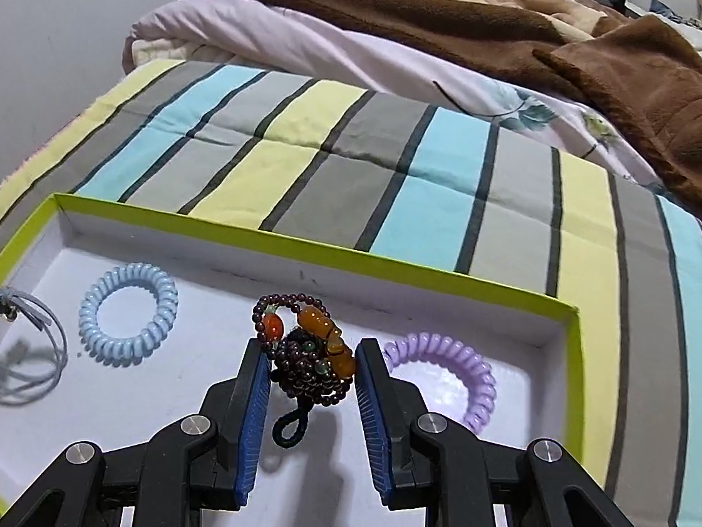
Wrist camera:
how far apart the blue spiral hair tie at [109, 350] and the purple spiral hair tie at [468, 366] 15.7 cm
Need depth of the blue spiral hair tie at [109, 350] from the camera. 15.5 cm
